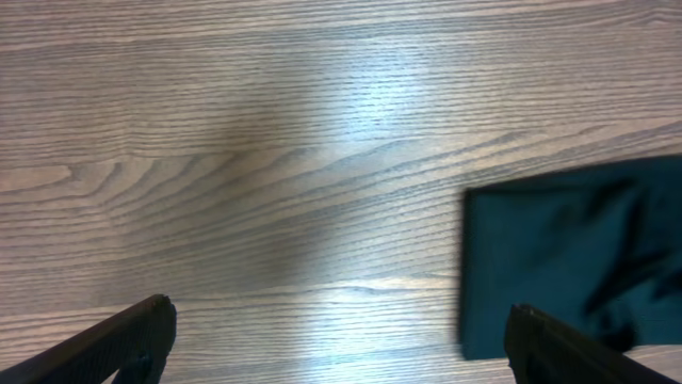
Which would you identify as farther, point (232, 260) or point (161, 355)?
point (232, 260)

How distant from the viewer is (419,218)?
0.987 feet

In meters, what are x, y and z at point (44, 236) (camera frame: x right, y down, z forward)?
(-0.244, 0.035, 0.281)

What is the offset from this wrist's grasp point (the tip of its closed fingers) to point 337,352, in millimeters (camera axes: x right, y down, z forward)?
(-4, 114, 224)

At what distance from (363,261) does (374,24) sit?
0.20 meters

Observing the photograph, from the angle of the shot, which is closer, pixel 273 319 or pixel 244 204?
pixel 244 204

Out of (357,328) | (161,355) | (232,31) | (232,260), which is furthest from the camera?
(357,328)

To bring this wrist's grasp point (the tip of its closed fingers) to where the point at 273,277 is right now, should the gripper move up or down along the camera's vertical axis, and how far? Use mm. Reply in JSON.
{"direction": "down", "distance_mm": 40}

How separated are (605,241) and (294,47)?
31.9 centimetres

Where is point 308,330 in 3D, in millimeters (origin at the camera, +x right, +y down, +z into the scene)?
(-31, 124, 313)

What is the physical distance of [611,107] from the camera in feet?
0.97

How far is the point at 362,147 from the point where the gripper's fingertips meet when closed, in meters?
0.20

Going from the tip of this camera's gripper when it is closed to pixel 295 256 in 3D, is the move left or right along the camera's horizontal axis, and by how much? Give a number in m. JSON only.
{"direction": "left", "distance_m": 0.039}

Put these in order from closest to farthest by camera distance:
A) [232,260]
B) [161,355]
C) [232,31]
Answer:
[161,355] → [232,31] → [232,260]

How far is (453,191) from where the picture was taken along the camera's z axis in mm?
299

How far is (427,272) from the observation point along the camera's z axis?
31.1 centimetres

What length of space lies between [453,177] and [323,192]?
0.11m

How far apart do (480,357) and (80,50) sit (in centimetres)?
42.7

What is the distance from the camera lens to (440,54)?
0.28m

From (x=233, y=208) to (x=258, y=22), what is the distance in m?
0.15

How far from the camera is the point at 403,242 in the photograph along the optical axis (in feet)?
1.00

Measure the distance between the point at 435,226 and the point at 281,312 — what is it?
156 mm

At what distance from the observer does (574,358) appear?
6.8 cm

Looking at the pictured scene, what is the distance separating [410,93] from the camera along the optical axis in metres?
0.28

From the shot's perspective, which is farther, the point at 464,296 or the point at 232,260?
the point at 464,296

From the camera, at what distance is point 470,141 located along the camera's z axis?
11.47 inches

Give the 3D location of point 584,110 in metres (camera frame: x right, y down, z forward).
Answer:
(0.208, -0.071, 0.294)
